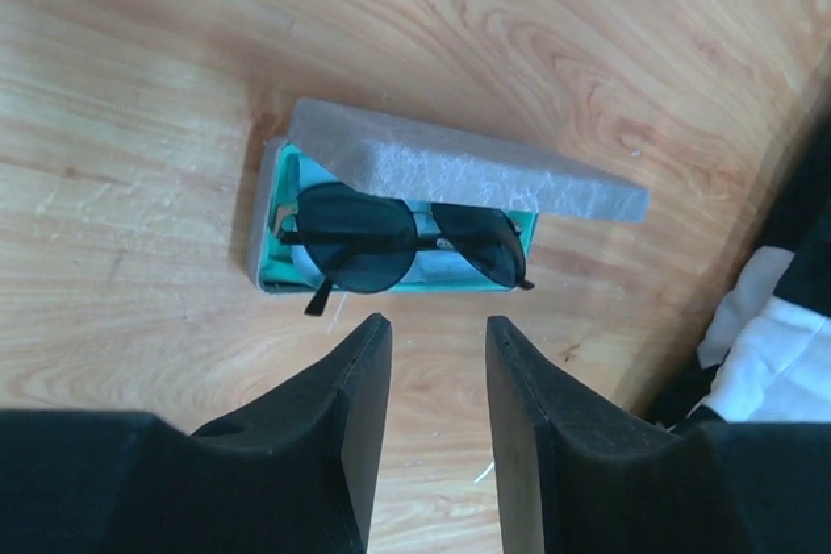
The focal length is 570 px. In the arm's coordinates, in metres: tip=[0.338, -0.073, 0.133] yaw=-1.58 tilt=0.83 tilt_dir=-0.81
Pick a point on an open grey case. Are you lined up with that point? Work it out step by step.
Open grey case: at (464, 175)
Going straight down, the gripper lands at: (281, 229)
Offset right in the image ≈ 0.040 m
Offset up in the image ≈ 0.027 m
Image right, in the arm's axes = (cos(yaw), sin(yaw)) = (cos(-1.58), sin(-1.58)) = (-0.009, -1.000)
Image up, in the arm's axes = (-sin(yaw), cos(yaw)) = (1.000, -0.009)
Move = offset right * image right + offset up * image up = 0.040 * (-0.009, -1.000) + 0.027 * (1.000, -0.009) = (0.027, -0.040) m
New position = tip + move = (0.338, -0.073) + (0.027, -0.040) = (0.365, -0.113) m
Length of the move = sqrt(0.027^2 + (-0.040)^2) = 0.048 m
Lined up (within 0.02 m)? 0.048 >= 0.02, so no
